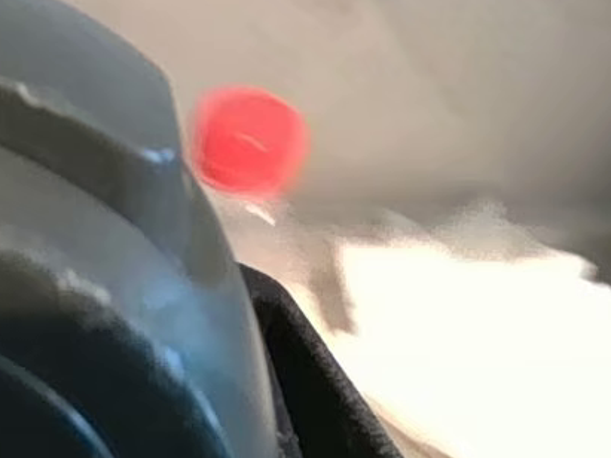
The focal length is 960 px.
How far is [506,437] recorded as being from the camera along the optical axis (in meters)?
0.446

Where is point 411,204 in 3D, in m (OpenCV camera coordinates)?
(0.049, -0.011, 0.512)

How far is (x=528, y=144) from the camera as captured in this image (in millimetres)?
504

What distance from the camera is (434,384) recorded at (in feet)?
1.497

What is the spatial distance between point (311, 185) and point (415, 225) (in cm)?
6.5

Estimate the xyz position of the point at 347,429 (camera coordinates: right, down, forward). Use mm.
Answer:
(4, 20, 98)

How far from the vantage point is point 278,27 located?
1.406 feet

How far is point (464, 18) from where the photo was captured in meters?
0.449

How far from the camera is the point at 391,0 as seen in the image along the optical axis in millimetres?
434

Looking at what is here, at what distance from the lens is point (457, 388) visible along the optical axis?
45.9 centimetres

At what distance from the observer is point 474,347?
18.97 inches

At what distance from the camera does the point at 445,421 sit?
0.441m

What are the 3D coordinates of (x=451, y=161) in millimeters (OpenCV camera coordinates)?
(66, -31, 499)
